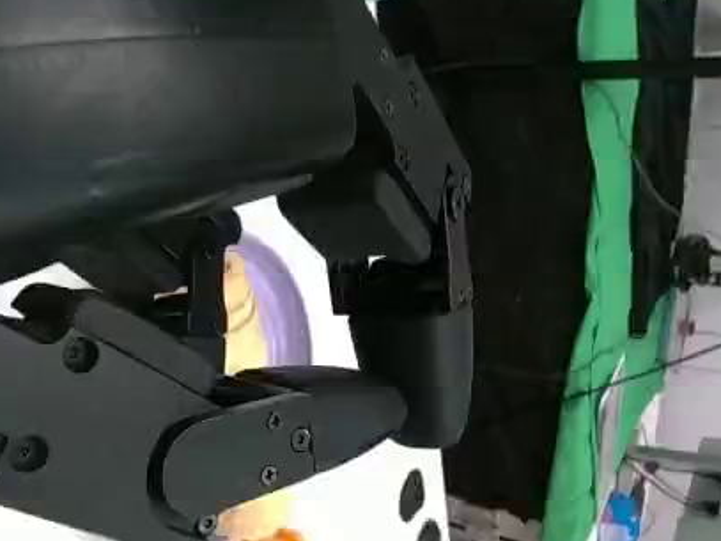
Question: What depth would a depth sensor at the camera report for point 248,534?
A. 873 mm
B. 435 mm
C. 1752 mm
Answer: B

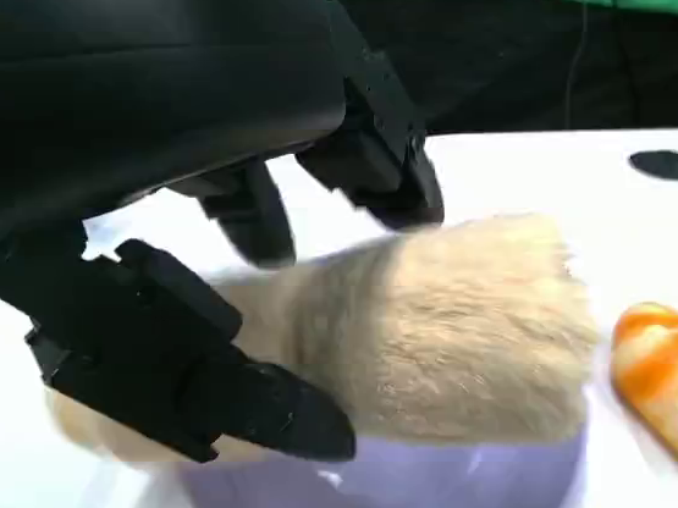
Question: What depth would a depth sensor at the camera report for point 485,48?
A. 742 mm
B. 453 mm
Answer: A

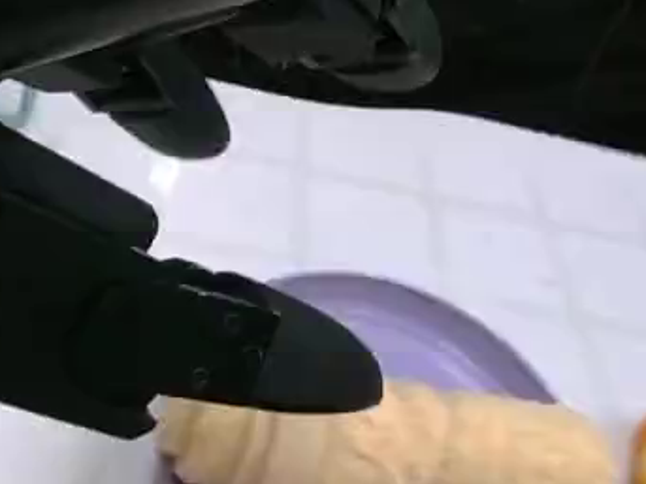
Question: What depth would a depth sensor at the camera report for point 609,23?
A. 871 mm
B. 1552 mm
Answer: A

